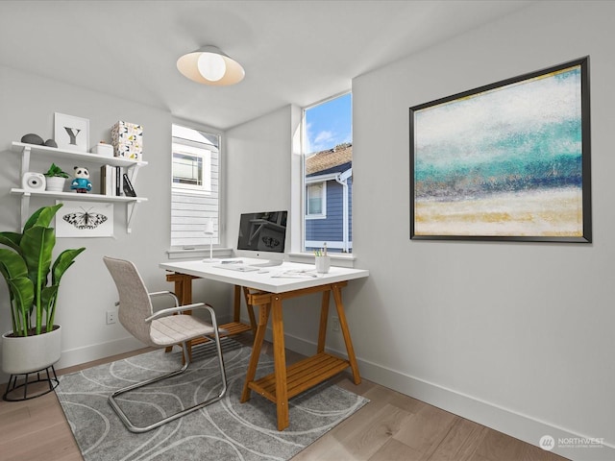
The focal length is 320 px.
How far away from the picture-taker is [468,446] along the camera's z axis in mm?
1606

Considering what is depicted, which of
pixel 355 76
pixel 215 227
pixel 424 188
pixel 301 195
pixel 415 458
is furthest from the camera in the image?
pixel 215 227

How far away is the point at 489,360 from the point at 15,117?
11.7 feet

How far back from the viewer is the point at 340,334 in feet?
8.21

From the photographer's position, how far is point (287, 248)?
3055 millimetres

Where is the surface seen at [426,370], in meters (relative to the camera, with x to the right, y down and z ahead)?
(0.76, 0.89, 2.03)

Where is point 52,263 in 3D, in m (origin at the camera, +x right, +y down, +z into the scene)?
(-2.01, 0.26, 2.51)

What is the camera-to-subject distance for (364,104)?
7.84ft

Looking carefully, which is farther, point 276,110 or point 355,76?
point 276,110

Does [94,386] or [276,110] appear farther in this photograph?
[276,110]

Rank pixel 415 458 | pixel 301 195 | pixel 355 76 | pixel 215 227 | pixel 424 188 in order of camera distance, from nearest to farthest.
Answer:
pixel 415 458, pixel 424 188, pixel 355 76, pixel 301 195, pixel 215 227

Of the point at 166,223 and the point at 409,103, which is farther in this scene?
the point at 166,223

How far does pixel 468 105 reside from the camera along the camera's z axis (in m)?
1.87

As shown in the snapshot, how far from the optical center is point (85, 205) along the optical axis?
2609mm

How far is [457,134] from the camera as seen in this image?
192cm

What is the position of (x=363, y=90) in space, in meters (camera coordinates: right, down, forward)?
(0.42, -1.05, 2.40)

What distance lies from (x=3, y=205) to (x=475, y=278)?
3.21 metres

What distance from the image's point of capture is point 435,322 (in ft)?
6.57

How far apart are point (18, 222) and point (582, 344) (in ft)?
11.7

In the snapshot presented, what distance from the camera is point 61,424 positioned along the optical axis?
178 cm

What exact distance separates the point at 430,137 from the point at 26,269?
8.89 feet

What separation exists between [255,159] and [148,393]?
2266 millimetres

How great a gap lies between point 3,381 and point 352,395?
8.01ft
